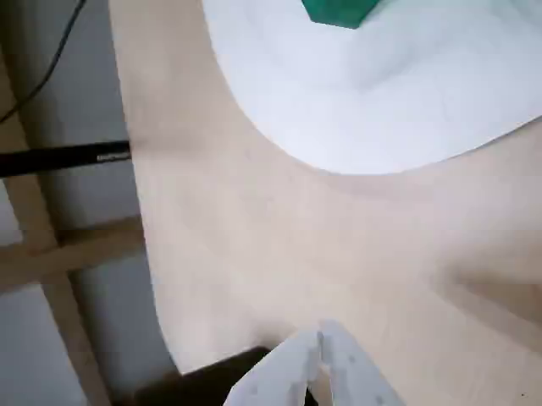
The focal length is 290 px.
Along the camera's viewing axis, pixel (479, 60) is 73 millimetres out.
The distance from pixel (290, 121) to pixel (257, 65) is 33 millimetres.
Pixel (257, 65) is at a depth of 133 millimetres.
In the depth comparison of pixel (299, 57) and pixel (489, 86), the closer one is pixel (489, 86).
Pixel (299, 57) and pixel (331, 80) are 19 millimetres apart.
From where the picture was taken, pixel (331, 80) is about 107 millimetres away.
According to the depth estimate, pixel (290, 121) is 124 millimetres from the camera.
